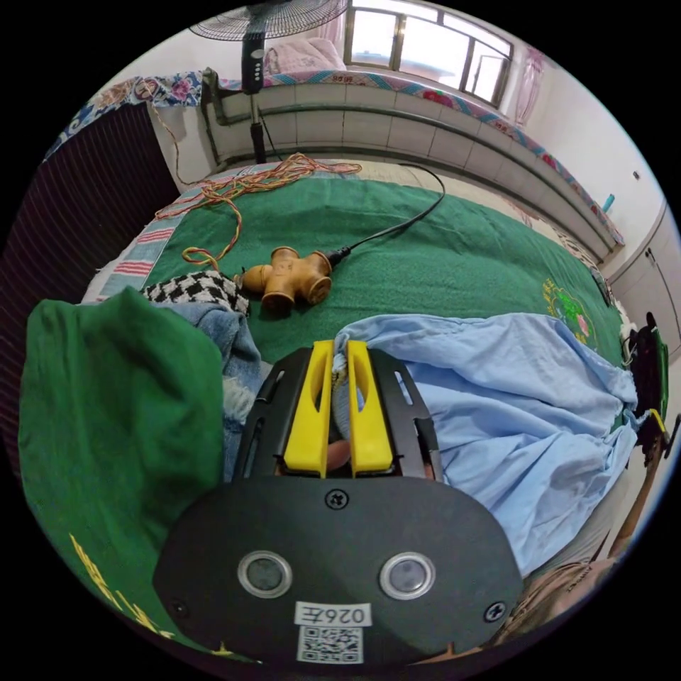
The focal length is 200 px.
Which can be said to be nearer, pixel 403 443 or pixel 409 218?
pixel 403 443

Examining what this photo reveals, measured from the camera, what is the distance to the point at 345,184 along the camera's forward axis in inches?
14.24

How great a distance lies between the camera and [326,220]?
31.5cm

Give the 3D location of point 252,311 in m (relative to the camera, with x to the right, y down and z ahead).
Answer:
(-0.120, -0.047, 0.244)

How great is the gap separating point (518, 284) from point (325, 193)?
17.41 inches

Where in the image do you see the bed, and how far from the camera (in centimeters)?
(440, 263), 30.4 centimeters

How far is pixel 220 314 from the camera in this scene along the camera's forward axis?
10.3 cm

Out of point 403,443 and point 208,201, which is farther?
point 208,201

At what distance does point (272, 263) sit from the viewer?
0.244 meters

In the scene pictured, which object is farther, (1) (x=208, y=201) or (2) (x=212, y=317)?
(1) (x=208, y=201)

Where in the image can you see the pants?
[511, 418]

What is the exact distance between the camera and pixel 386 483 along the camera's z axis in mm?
50

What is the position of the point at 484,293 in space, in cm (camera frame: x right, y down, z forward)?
(23.7, -9.0, 28.2)

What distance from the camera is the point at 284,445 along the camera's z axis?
6.6cm

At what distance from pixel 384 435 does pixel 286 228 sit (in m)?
0.361

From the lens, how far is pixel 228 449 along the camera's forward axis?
0.253 feet

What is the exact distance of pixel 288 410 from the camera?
0.255 feet

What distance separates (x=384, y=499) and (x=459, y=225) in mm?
481

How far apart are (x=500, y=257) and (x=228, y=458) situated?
53.8cm
